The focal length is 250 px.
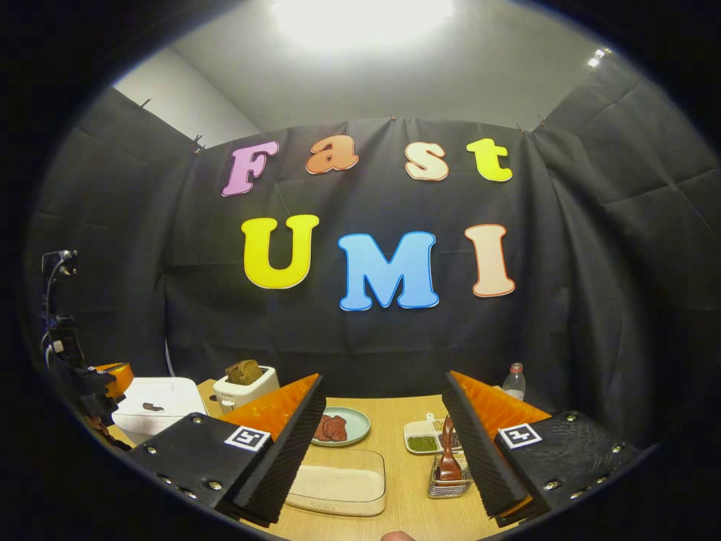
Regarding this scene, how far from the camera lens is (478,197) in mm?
846

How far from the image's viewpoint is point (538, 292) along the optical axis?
0.712 meters

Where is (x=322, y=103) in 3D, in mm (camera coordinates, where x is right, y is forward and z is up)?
(-401, 1720, 1772)

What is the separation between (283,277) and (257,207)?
0.364m

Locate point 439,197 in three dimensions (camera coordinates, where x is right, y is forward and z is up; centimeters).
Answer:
(30.4, 86.4, 32.3)

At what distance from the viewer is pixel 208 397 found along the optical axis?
2.048ft

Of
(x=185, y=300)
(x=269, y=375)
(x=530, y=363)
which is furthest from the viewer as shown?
(x=185, y=300)

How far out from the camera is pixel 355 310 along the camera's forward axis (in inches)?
32.41

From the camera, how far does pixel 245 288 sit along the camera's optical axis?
2.824 feet

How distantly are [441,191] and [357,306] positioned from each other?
1.958 ft

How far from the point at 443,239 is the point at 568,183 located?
0.624 metres

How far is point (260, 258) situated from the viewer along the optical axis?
877 millimetres

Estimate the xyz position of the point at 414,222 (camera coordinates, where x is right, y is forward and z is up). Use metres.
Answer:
(0.195, 0.855, 0.200)

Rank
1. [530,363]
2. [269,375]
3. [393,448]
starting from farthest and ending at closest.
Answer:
[530,363]
[269,375]
[393,448]

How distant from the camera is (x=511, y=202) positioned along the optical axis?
2.707 ft

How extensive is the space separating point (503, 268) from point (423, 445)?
2.358 ft

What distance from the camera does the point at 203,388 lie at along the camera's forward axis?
0.701 metres

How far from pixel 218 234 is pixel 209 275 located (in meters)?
0.200

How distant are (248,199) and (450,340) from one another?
40.59 inches

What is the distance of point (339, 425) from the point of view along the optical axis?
51.4 cm

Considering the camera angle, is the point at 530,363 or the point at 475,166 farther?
the point at 475,166
